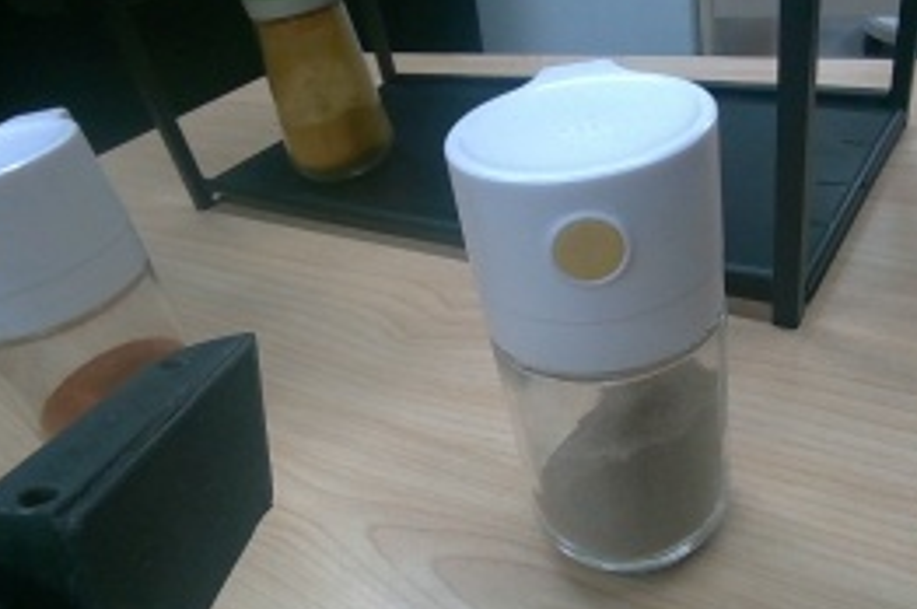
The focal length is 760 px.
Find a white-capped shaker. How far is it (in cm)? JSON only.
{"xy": [603, 320], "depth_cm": 16.0}
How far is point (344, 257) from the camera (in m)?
0.417
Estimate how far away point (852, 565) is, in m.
0.211
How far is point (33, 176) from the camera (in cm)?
20.9
